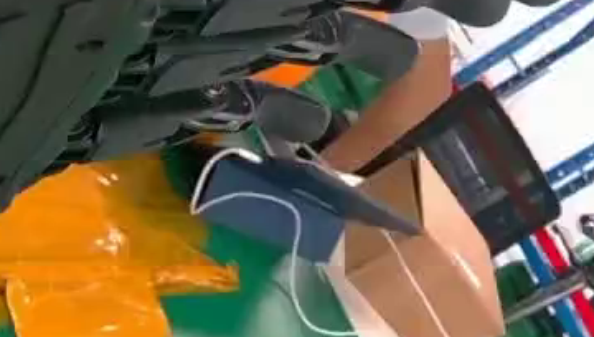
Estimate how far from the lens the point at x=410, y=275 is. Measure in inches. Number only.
30.7
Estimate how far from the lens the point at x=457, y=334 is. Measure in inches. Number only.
32.1
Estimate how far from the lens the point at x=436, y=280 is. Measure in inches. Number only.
31.1
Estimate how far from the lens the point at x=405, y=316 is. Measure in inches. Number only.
31.5
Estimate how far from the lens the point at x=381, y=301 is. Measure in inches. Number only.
31.2
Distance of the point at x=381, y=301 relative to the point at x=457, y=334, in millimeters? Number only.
108
